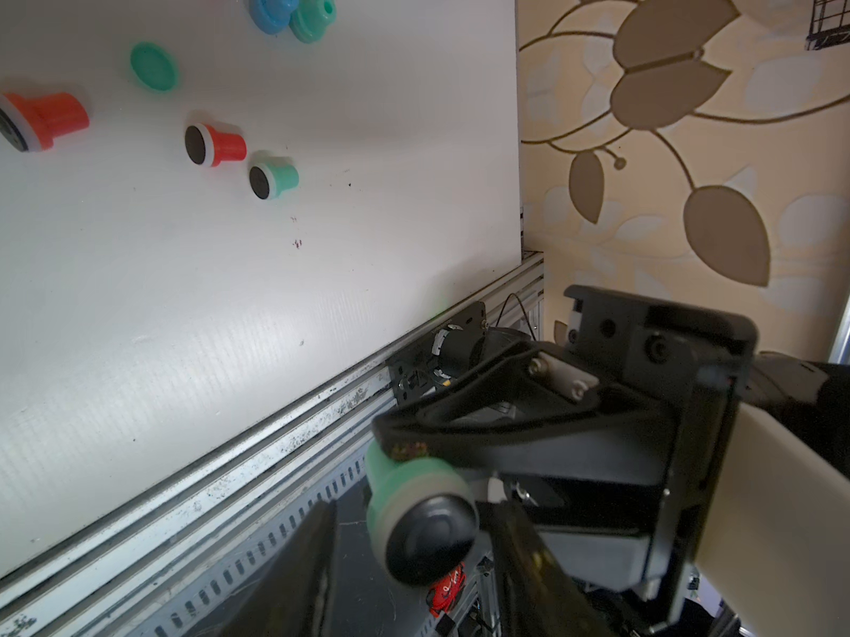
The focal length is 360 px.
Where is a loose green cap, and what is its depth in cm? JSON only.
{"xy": [154, 66], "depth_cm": 22.9}
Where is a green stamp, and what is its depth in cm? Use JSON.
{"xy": [418, 513], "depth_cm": 8.8}
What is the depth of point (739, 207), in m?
0.471
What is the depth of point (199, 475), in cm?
29.3
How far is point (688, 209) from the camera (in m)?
0.510
